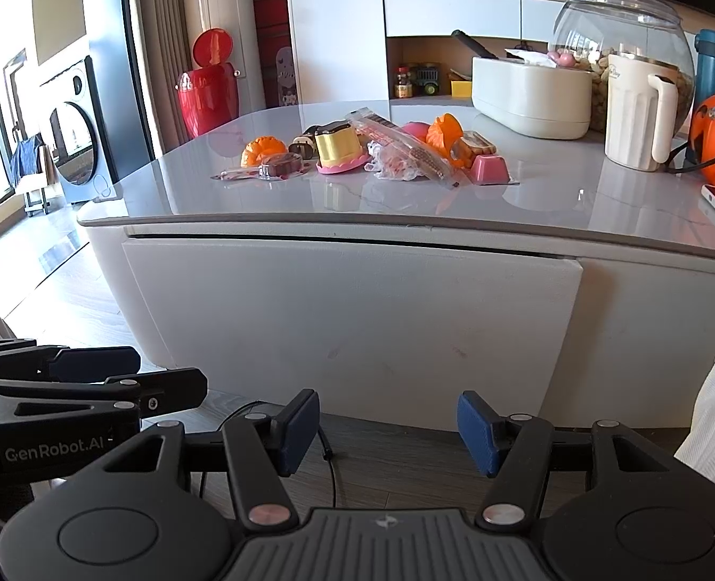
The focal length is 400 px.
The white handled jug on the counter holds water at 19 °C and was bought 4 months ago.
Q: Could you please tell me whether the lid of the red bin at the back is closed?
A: No, it's open.
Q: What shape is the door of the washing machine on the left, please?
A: Round.
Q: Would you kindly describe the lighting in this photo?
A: Bright daylight comes in from the left, leaving the area beneath the counter darker.
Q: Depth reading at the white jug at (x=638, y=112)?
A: Roughly 327 mm from the viewpoint.
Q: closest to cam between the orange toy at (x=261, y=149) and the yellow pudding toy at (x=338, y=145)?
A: the yellow pudding toy
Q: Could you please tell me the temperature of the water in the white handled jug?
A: 19 °C
